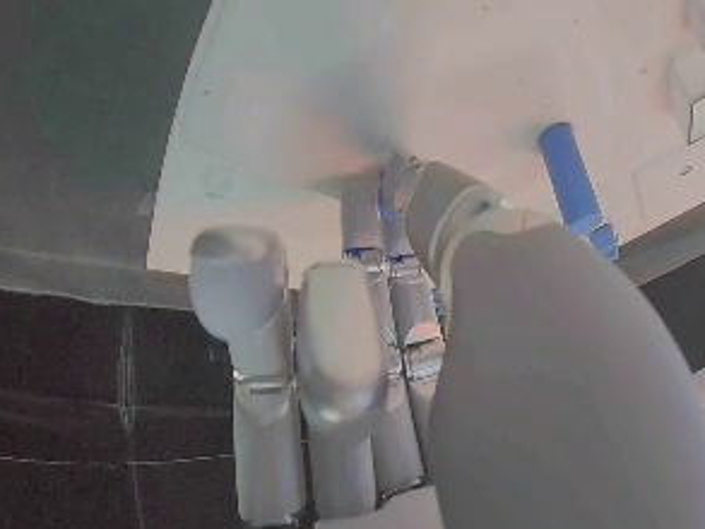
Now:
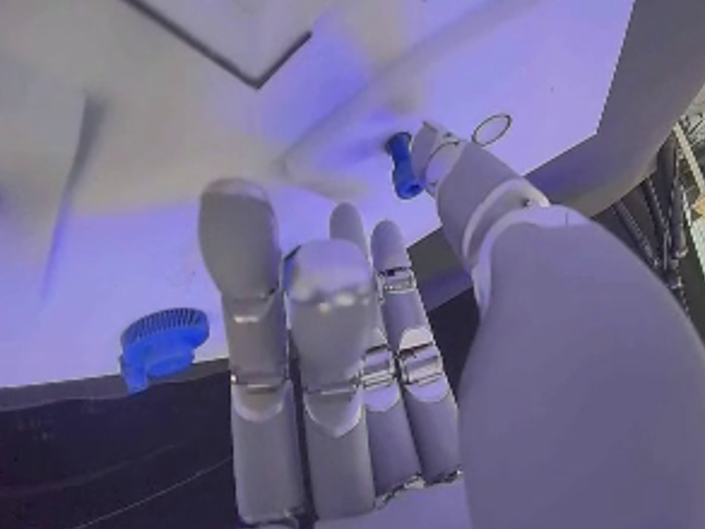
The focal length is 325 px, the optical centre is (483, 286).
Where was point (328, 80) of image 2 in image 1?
[682, 137]
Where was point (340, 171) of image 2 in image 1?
[654, 181]
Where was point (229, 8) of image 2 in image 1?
[703, 117]
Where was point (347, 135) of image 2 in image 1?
[669, 163]
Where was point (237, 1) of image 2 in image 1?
out of view
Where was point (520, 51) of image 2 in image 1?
out of view
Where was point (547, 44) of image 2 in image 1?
out of view
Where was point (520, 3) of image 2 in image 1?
out of view
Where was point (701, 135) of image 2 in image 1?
out of view
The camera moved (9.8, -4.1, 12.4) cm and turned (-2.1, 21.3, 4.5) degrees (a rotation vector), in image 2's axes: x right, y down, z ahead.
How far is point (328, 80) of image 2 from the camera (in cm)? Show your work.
Same point in image 1: (682, 137)
Lens distortion: too large to triangulate
Depth: about 8.8 cm
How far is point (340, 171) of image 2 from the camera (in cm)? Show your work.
Same point in image 1: (654, 181)
Lens distortion: too large to triangulate
Depth: about 13.0 cm
